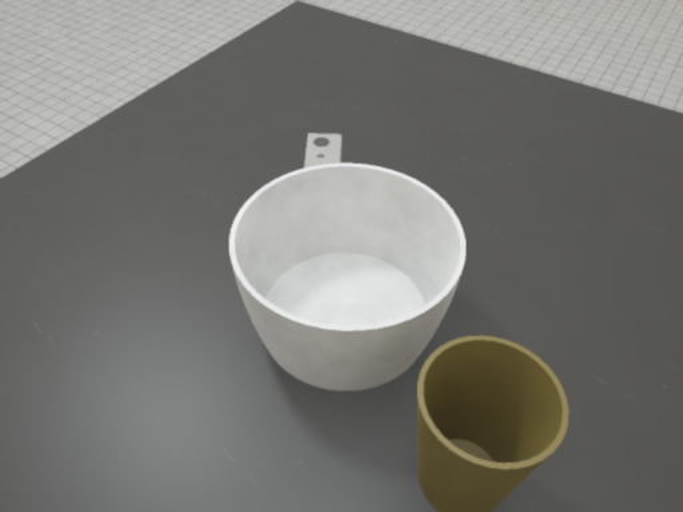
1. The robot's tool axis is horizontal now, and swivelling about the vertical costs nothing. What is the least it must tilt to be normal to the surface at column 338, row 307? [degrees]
90
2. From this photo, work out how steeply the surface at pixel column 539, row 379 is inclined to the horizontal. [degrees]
83
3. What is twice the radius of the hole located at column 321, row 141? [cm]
1.6
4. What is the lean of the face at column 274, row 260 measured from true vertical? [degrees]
12
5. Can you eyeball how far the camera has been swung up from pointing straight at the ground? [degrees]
44
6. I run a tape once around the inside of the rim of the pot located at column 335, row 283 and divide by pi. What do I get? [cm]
15.4
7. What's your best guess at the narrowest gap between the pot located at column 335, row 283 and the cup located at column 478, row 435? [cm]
3.0
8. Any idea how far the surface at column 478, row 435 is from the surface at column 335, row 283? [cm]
16.6
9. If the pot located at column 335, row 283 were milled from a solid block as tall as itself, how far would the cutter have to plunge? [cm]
8.5
